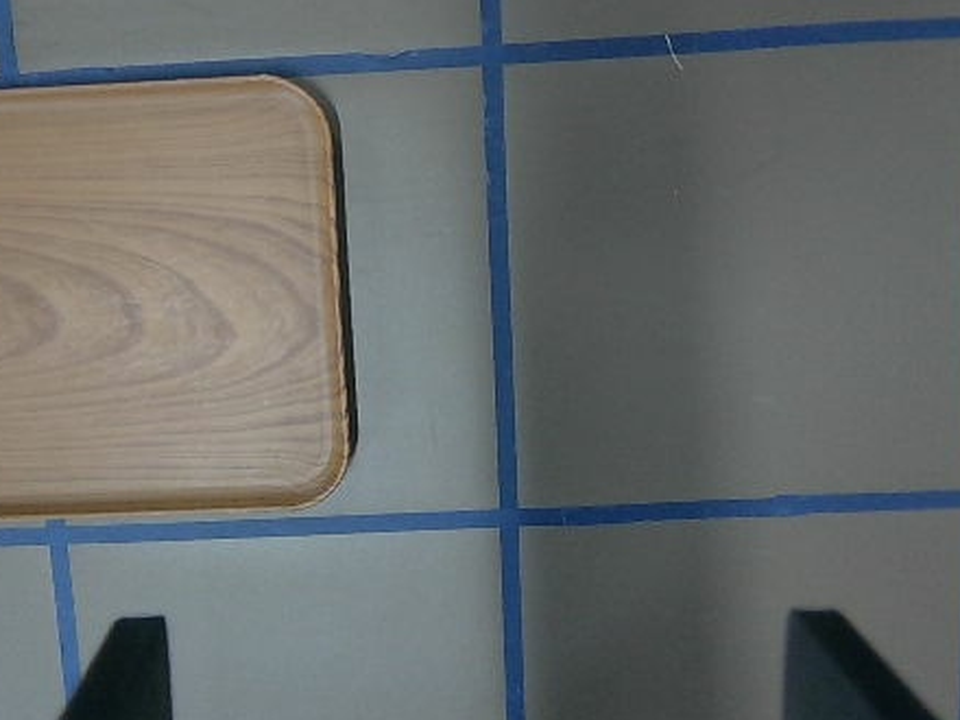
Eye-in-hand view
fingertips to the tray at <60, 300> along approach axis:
367 millimeters
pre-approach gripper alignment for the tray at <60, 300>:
left by 188 millimeters; up by 4 millimeters
